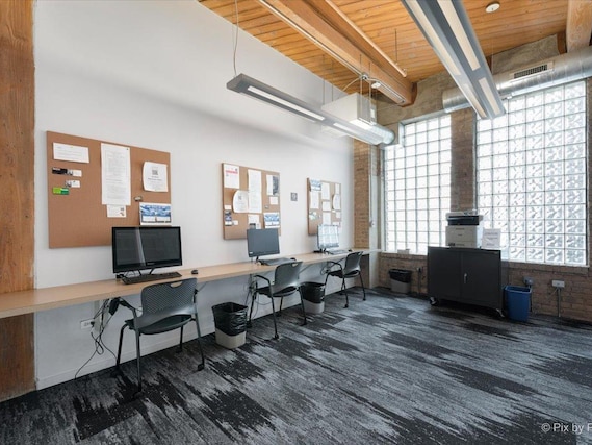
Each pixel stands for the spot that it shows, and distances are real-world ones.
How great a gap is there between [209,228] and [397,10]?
3.51m

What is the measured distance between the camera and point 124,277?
2645 mm

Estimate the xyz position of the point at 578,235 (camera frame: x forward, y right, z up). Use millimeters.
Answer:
(3723, 3981, -176)

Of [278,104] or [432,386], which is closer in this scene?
[432,386]

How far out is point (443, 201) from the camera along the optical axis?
5035 mm

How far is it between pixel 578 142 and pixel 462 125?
1528mm

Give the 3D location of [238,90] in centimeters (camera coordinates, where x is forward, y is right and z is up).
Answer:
(267, -54, 127)

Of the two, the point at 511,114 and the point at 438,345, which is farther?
the point at 511,114

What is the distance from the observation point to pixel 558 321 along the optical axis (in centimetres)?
360

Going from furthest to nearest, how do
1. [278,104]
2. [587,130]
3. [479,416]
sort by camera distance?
[587,130] > [278,104] > [479,416]

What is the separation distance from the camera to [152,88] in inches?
120

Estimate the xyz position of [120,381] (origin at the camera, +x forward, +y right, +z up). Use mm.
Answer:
(2510, -1555, -1414)

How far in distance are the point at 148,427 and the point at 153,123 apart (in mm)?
2780

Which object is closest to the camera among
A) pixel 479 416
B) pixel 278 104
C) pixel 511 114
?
pixel 479 416

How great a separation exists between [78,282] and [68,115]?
1.52 meters

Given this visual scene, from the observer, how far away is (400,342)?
3.15 m

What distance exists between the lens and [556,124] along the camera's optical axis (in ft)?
12.8

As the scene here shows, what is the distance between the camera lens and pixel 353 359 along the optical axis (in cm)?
280

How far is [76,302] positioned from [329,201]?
404cm

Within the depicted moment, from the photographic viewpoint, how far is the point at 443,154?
5.05 m

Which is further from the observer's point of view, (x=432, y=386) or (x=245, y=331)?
(x=245, y=331)

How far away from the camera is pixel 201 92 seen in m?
3.43

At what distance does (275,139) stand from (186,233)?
200 cm
